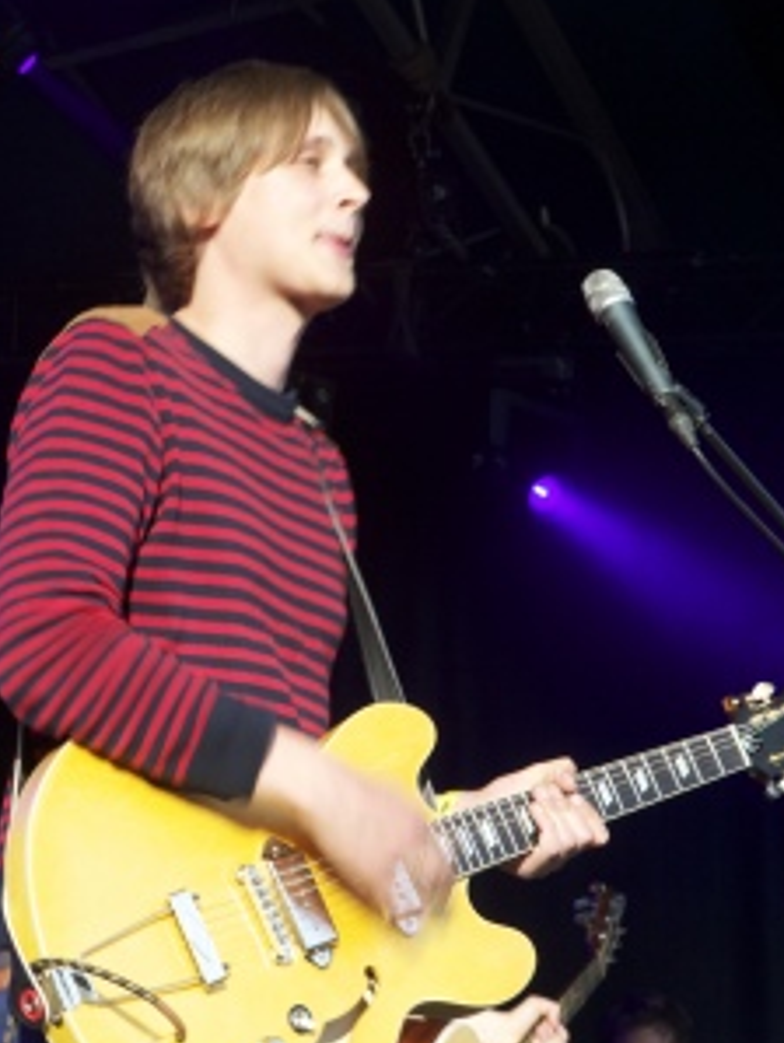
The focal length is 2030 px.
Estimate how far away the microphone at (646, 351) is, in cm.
312.1
